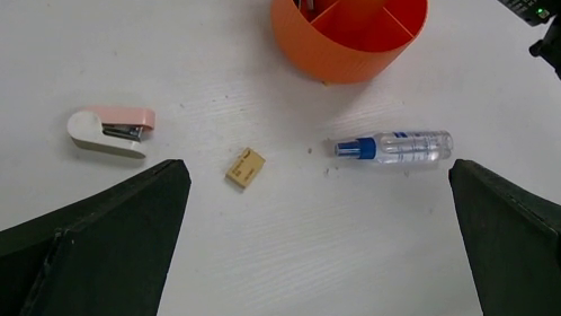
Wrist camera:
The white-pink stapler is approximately 37 millimetres in width.
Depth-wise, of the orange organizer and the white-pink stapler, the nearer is the white-pink stapler.
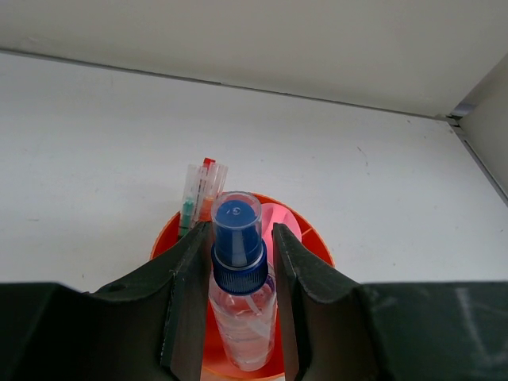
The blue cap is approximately 17 millimetres in width.
